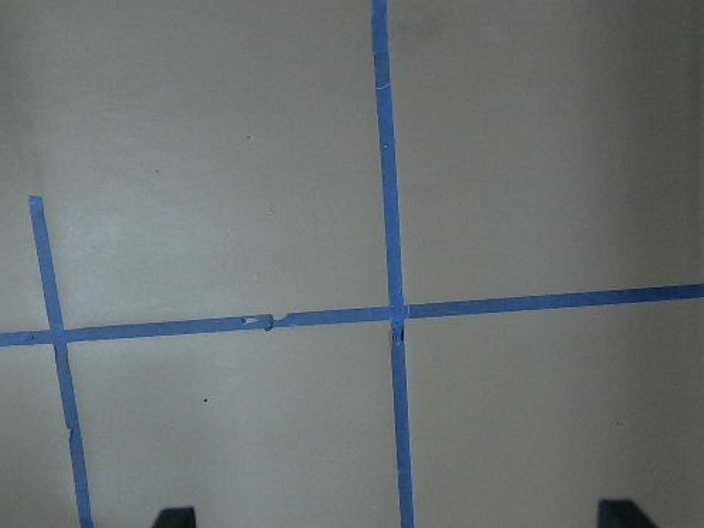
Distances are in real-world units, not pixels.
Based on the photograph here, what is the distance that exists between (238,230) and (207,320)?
0.230 feet

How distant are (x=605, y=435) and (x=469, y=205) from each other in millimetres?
199

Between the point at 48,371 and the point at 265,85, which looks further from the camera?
the point at 48,371

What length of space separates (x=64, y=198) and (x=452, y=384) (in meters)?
0.305

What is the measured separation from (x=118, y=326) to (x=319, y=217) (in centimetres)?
16.7

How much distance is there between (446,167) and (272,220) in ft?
0.411

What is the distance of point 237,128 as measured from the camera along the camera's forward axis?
0.449m

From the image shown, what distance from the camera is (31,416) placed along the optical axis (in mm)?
489

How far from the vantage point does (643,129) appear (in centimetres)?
44.5

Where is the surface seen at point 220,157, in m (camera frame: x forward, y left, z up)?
(0.453, 0.090, 0.073)

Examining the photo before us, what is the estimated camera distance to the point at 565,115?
17.51 inches

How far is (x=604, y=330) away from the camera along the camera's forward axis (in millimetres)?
470

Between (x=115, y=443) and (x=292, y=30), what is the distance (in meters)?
0.326

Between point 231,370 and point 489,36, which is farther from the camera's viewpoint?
point 231,370

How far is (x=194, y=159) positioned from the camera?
453 mm

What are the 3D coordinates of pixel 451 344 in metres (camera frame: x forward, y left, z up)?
(0.474, -0.071, -0.058)

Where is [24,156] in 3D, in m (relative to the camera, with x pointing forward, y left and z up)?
(0.455, 0.226, 0.074)

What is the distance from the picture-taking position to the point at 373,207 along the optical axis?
457mm

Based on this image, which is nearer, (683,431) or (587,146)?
(587,146)

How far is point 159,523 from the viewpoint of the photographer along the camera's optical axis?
0.449 feet

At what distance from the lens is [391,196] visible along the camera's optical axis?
17.95 inches
